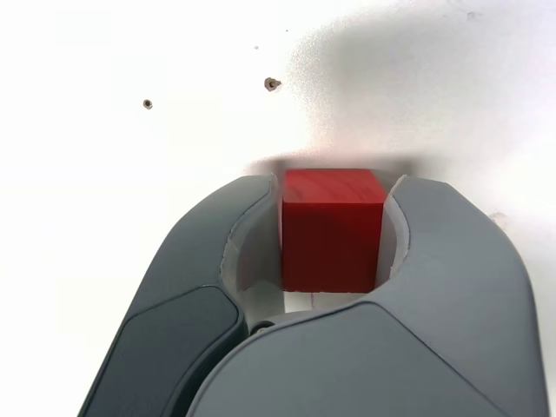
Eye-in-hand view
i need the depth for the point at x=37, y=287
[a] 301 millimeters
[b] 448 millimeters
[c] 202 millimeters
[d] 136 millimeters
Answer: [c] 202 millimeters
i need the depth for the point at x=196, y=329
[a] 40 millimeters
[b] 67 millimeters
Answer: [b] 67 millimeters
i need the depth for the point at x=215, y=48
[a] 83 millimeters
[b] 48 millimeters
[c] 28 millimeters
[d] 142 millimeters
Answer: [d] 142 millimeters
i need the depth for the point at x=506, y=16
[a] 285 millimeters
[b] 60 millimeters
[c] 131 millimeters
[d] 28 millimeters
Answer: [c] 131 millimeters
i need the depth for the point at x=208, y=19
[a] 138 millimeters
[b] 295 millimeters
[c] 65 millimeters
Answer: [a] 138 millimeters
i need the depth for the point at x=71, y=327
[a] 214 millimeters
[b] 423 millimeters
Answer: [a] 214 millimeters
